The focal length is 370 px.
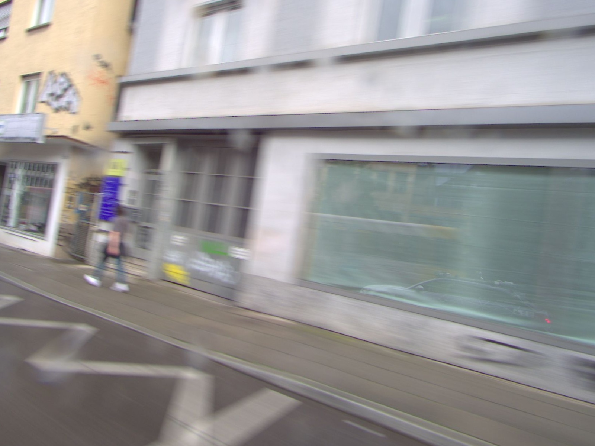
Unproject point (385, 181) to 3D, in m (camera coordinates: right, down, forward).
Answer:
(1.34, -0.60, 5.74)

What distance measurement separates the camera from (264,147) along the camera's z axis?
23.7 feet

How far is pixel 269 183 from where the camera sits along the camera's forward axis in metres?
6.68

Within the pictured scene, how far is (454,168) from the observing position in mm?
5328

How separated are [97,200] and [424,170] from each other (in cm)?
813

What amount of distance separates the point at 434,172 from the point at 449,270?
53.2 inches

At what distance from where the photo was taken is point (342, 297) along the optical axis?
5.73 metres

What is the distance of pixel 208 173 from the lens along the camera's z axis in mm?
7803

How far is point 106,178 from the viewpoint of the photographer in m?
11.1

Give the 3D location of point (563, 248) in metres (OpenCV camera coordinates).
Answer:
(3.17, 0.29, 4.56)

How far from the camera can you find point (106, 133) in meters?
10.9

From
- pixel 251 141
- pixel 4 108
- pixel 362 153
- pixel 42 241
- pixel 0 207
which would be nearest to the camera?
pixel 362 153

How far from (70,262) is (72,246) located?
64 centimetres

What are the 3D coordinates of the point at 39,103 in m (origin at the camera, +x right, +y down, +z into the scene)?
(-8.07, -3.61, 11.14)

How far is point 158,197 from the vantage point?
8079 mm

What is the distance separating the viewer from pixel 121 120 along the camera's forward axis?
9.10 metres

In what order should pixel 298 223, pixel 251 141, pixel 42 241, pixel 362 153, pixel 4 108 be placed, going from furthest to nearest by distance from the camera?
1. pixel 4 108
2. pixel 42 241
3. pixel 251 141
4. pixel 298 223
5. pixel 362 153

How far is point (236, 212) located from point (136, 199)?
3287mm

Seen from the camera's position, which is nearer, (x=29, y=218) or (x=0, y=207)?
(x=29, y=218)

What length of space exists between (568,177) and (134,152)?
8469 mm

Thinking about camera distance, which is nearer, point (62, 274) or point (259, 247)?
point (259, 247)

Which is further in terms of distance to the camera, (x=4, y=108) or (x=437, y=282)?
(x=4, y=108)

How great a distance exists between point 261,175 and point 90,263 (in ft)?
17.3
